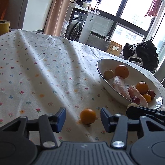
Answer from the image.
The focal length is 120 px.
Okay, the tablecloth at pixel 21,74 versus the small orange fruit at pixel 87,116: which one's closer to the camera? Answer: small orange fruit
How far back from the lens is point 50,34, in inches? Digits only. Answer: 45.1
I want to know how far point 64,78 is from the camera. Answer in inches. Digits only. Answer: 10.3
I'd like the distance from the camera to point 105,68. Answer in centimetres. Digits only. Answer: 32.4
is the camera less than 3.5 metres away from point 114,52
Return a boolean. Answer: True
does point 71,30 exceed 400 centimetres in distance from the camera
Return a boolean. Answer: False
